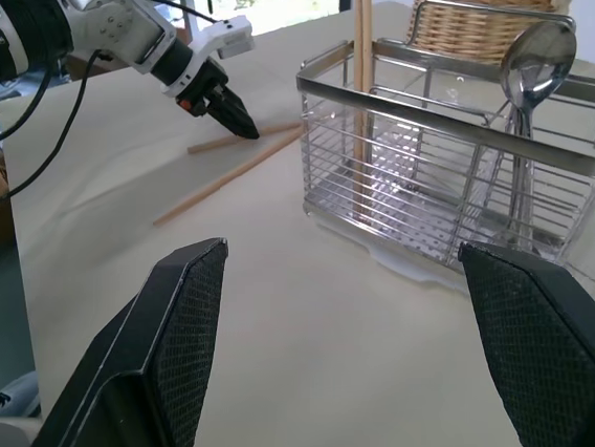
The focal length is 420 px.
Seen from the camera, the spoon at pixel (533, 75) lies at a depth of 9 in.
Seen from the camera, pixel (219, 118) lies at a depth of 19 in.
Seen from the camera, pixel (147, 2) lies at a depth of 15 in.
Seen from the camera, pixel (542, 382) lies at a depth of 3 in.
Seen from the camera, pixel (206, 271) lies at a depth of 3 in.
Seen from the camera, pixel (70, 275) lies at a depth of 14 in.
